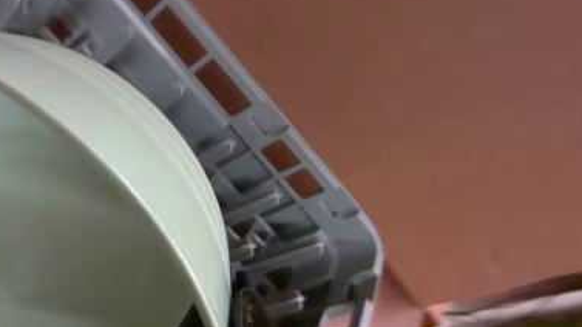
I'd like the distance from the camera to point (513, 239).
=> That's 55.1 cm.
At what distance from the camera does point (76, 33) appear?
=> Around 37.3 cm.
How far is point (564, 321) from where the picture was taken?
=> The depth is 199.3 cm.
Let me know how far beyond point (240, 225) point (474, 181) sits along the viewing direction.
=> 7.1 cm more distance.
From the camera, how far is point (428, 145)?
=> Depth: 51.5 cm.
What depth does the camera see point (494, 13) at?
=> Looks like 42.3 cm.
